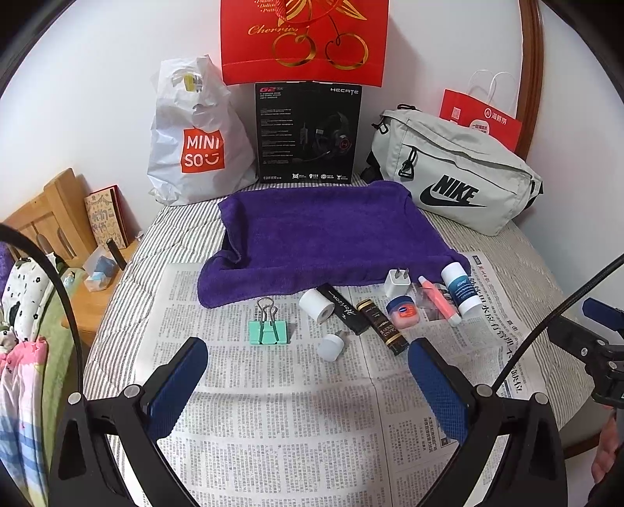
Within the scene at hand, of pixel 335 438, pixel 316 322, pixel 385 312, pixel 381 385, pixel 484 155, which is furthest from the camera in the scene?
pixel 484 155

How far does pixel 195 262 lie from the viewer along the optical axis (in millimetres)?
347

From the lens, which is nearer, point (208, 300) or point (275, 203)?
point (208, 300)

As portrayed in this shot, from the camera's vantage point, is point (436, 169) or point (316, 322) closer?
point (316, 322)

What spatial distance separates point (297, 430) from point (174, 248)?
340mm

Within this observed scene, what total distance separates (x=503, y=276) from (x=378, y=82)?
0.44 m

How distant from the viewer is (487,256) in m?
0.37

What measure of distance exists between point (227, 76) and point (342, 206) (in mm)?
352

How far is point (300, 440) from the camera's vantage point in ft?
0.59

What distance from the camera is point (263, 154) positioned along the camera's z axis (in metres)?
0.46

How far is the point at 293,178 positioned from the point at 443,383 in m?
0.51

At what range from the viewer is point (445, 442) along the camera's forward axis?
0.17m

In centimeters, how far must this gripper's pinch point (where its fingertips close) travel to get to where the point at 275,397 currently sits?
12.4

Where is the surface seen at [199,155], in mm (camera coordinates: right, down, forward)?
(-198, -210, 368)

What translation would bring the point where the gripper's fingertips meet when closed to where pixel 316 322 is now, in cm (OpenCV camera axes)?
(1.0, 2.3, 13.6)

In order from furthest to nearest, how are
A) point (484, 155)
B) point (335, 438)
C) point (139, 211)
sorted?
point (139, 211) → point (484, 155) → point (335, 438)

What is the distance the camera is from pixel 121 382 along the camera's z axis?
7.86 inches

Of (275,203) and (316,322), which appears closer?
(316,322)

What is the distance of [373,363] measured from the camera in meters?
0.24

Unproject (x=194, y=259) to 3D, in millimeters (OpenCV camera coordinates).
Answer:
(-181, -19, 351)

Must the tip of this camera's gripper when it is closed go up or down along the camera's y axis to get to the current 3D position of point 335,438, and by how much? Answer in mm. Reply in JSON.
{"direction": "down", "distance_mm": 120}

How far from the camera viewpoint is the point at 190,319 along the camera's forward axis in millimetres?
273

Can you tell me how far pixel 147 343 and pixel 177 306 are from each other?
2.57 inches

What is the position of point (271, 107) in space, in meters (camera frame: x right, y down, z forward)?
(-0.072, -0.322, 0.386)

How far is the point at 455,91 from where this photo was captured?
1.232 ft

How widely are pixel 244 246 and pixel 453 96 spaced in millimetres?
597

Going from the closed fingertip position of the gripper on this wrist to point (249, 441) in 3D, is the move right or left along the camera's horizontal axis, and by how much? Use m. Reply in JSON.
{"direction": "left", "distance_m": 0.054}
